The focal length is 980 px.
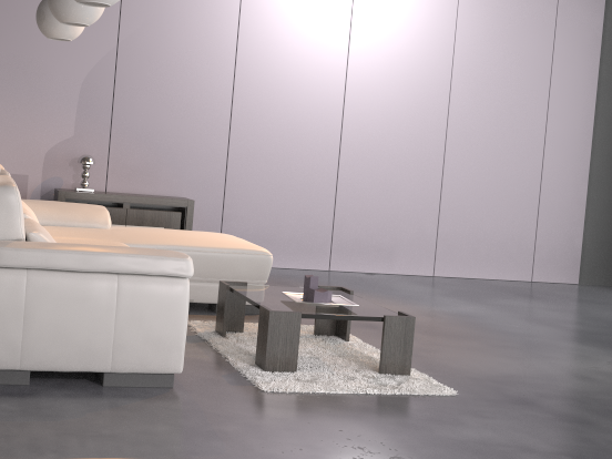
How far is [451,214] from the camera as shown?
8.96 m

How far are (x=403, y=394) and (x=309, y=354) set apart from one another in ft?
2.32

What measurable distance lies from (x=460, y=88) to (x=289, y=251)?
2.14 metres

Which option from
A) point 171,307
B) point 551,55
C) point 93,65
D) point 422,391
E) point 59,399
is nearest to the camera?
point 59,399

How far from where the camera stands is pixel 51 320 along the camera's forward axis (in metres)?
3.71

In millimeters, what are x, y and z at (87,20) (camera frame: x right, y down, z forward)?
(-1139, -1087, 5004)

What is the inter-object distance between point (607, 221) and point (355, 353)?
17.4 ft

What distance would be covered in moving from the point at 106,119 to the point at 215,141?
0.93 m

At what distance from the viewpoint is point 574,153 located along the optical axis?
9318 millimetres

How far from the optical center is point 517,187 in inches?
360

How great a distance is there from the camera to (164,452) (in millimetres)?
3100

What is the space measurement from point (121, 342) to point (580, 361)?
2.72 metres

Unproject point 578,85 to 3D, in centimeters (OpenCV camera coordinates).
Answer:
(252, -134, 926)

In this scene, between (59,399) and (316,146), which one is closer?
(59,399)

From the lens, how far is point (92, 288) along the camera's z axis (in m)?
3.76

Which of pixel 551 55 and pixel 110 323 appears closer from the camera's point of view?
pixel 110 323

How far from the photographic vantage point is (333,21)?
27.6 ft

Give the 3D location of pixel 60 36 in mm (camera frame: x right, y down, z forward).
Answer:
(-1486, -1170, 5813)

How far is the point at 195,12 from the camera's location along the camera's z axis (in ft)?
26.3

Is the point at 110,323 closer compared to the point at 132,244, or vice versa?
the point at 110,323

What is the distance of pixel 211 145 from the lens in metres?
8.17

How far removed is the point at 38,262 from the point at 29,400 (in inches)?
20.4

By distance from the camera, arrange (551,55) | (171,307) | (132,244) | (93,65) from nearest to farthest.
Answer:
(171,307)
(132,244)
(93,65)
(551,55)
